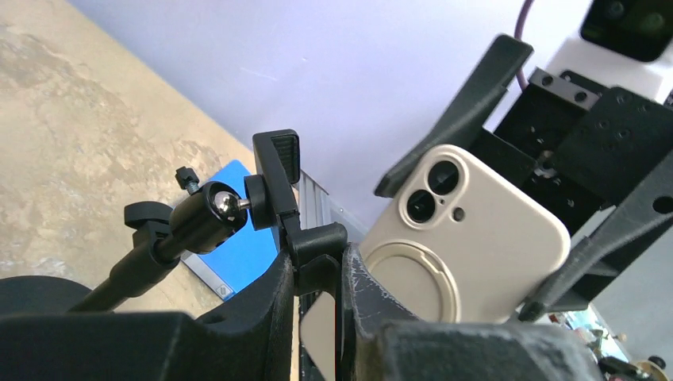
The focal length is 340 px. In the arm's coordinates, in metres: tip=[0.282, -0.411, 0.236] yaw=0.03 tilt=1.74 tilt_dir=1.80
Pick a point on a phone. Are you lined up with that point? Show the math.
Phone: at (463, 245)
Spot straight below the gripper: below the image
Offset right in the image ≈ 0.042 m
Offset up in the image ≈ 0.005 m
Image right, in the arm's axes = (cos(yaw), sin(yaw)) = (cos(0.03), sin(0.03)) = (1.000, 0.030)
Image up, in the arm's axes = (-sin(yaw), cos(yaw)) = (-0.030, 1.000)
Move = offset right × image right + offset up × image up = 0.042 × (1.000, 0.030) + 0.005 × (-0.030, 1.000) = (0.042, 0.006) m
New position = tip + move = (0.282, -0.411) + (0.042, 0.006) = (0.324, -0.405) m
Length of the move = √(0.042² + 0.006²) = 0.042 m
Lined up (within 0.02 m)? 0.042 ≥ 0.02, so no
